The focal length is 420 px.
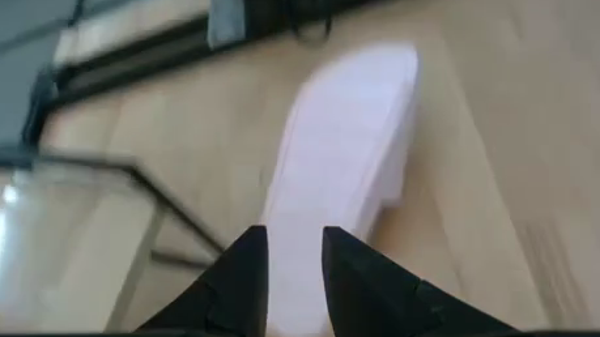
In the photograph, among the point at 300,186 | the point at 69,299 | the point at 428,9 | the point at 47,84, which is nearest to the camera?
the point at 69,299

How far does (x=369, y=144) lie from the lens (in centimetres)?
32.2

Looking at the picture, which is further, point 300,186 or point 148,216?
point 300,186

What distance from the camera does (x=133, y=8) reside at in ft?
2.115

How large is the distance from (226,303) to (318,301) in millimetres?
255

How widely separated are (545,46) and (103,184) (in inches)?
15.64

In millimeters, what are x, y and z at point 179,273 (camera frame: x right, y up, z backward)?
(-116, -102, -398)

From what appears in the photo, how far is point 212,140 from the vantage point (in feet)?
1.547

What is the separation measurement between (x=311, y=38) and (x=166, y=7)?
25.7cm

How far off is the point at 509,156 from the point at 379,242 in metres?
0.127

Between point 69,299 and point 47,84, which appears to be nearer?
point 69,299

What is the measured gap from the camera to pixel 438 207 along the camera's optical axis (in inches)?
14.09

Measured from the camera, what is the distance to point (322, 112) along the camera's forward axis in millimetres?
346

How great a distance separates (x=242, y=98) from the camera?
0.489 m

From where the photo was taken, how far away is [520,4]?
0.437 metres

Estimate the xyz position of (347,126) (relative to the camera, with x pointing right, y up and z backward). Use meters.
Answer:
(0.036, 0.033, -0.334)

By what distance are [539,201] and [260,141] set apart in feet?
0.837

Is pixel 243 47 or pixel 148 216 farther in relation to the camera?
pixel 243 47

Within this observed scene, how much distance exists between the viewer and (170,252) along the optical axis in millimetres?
410

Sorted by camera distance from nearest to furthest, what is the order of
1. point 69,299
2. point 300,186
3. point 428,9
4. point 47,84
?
point 69,299
point 300,186
point 428,9
point 47,84

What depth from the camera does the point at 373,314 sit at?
7.3cm

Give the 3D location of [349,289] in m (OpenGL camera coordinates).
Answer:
(0.010, -0.024, -0.084)

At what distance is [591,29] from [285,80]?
28.7cm
